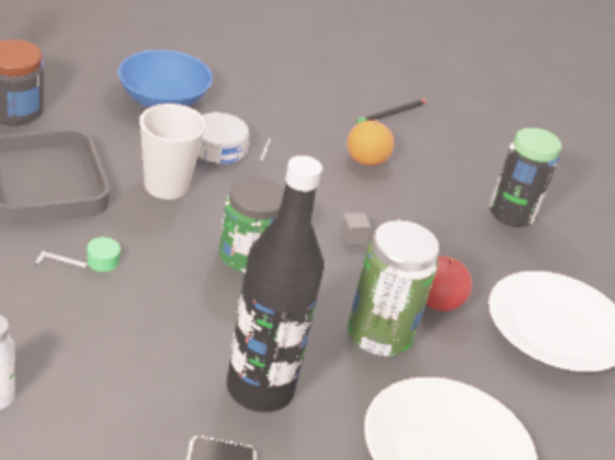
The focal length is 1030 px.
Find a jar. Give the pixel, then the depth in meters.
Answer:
(524,177), 1.389 meters

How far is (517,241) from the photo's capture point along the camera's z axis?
4.667 ft

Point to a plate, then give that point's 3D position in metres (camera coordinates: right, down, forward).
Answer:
(560, 321), at (0.299, 0.109, 1.308)

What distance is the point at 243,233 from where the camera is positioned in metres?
1.238

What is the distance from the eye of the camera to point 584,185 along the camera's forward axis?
154.9 cm

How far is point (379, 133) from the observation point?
146.7cm

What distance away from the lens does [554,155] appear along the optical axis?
1.374 metres

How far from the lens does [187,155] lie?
132.2 centimetres

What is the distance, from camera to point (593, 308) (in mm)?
1325

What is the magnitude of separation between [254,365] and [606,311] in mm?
478

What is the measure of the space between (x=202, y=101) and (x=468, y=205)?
42.2 centimetres

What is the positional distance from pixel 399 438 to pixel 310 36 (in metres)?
0.856

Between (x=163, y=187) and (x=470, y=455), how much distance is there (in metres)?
0.514

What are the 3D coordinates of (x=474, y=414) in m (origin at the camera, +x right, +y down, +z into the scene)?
(0.176, 0.197, 1.156)

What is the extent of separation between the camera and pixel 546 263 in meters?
1.396

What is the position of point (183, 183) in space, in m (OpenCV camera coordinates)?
(-0.163, -0.061, 1.361)
